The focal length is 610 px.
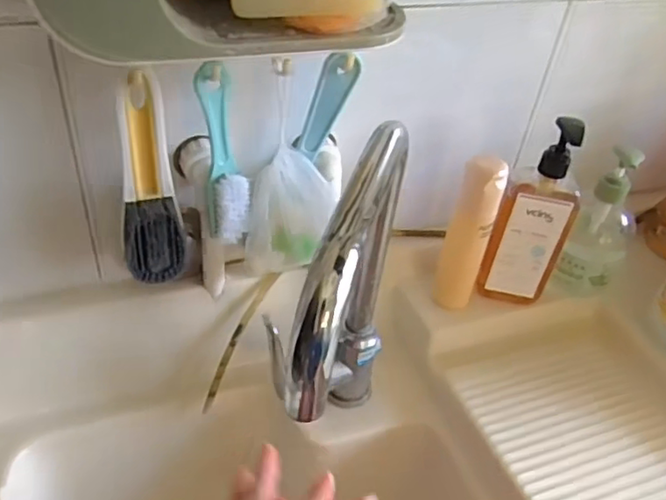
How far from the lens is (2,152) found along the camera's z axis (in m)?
0.525

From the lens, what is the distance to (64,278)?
0.564 meters

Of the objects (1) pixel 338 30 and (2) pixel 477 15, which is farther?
(2) pixel 477 15

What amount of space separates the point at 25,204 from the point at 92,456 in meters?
0.240

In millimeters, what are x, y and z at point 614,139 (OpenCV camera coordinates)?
(334, -131, 724)

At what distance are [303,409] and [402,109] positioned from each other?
439 millimetres

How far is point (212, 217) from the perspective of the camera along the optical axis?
51.5 cm

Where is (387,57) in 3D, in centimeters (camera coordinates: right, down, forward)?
(5.9, -20.6, 65.3)

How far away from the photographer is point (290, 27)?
0.406 m

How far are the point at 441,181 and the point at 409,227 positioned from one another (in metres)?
0.063

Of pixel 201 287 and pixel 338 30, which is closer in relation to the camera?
pixel 338 30

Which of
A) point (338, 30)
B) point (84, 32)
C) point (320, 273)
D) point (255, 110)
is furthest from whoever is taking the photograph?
point (255, 110)

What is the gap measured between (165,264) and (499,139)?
0.370 metres

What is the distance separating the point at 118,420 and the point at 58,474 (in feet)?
0.222

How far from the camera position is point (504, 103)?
636 millimetres

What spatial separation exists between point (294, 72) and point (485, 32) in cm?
22.3

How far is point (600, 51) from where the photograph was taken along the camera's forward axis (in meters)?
0.645

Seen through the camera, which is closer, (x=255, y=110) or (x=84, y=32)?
(x=84, y=32)

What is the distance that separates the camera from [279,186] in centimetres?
51.4

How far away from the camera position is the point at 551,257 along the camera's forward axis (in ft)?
2.010

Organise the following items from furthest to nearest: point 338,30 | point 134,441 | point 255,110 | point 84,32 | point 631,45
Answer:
point 631,45
point 134,441
point 255,110
point 338,30
point 84,32

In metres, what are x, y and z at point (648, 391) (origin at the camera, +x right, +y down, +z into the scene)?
(0.327, 0.146, 0.632)

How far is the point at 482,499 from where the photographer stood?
1.800 feet
